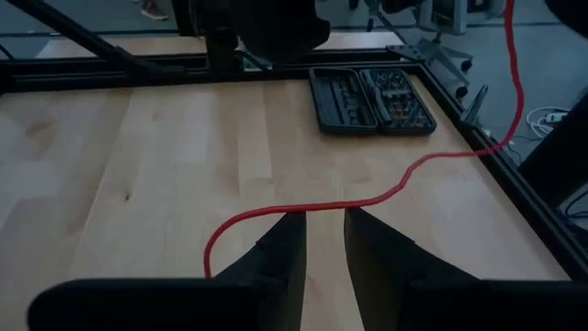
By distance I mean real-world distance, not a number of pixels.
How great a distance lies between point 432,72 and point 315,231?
394 mm

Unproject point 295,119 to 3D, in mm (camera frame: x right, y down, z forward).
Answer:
(-1, -74, 465)

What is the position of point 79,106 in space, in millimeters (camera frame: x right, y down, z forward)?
(-341, -96, 464)

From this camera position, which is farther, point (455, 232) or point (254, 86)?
point (254, 86)

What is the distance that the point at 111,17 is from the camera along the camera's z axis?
237.3cm

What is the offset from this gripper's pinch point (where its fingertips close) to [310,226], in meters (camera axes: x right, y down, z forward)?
(0.005, 0.049, 0.231)

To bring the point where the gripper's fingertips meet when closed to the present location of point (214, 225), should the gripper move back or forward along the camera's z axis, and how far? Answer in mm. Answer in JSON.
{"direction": "forward", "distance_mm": 226}

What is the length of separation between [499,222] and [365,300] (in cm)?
35.6

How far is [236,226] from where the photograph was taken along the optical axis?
33.6 cm

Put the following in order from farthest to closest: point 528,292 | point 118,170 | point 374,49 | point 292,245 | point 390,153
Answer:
1. point 374,49
2. point 390,153
3. point 118,170
4. point 292,245
5. point 528,292

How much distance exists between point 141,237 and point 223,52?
322 millimetres

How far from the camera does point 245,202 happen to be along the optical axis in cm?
35.9

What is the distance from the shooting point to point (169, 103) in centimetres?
47.8

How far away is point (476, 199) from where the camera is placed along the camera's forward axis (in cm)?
37.8

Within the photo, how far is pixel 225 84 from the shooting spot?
0.521 meters

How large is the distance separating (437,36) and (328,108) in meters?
1.948

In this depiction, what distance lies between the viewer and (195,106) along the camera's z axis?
0.476 metres

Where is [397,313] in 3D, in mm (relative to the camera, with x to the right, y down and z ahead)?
(22, 31, 63)

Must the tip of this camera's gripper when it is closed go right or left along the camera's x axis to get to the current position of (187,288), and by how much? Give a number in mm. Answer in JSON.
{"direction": "left", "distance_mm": 23}

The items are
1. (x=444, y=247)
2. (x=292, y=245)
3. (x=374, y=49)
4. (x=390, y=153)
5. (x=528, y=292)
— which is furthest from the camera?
(x=374, y=49)

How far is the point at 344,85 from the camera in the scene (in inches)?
20.24

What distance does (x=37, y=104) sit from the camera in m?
0.462

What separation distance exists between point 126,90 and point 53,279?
1.054ft

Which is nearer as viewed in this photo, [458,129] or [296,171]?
[296,171]

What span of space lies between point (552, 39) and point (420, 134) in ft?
10.193

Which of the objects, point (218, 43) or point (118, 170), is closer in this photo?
point (118, 170)

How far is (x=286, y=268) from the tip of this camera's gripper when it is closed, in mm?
49
